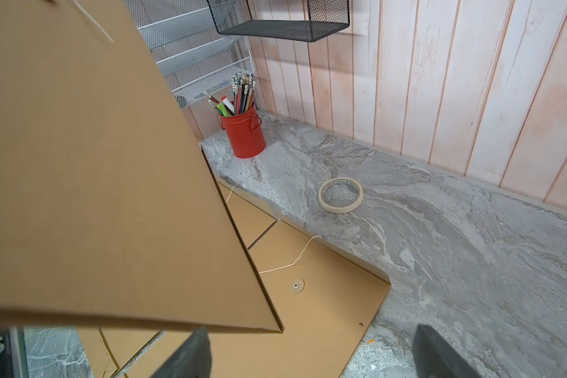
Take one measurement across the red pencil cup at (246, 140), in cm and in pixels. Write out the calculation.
Real size ≈ 10.8 cm
Endpoints: (238, 114), (252, 156)
Apparent size = √((252 - 238)² + (156 - 114)²) = 44 px
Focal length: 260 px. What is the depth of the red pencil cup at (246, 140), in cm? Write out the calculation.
Distance from the camera = focal length · real size / apparent size = 260 · 10.8 / 44 = 63.8 cm
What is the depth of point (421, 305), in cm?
36.6
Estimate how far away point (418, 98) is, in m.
0.565
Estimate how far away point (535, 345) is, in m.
0.311
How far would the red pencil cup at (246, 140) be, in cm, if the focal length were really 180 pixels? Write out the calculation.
Distance from the camera = focal length · real size / apparent size = 180 · 10.8 / 44 = 44.2 cm
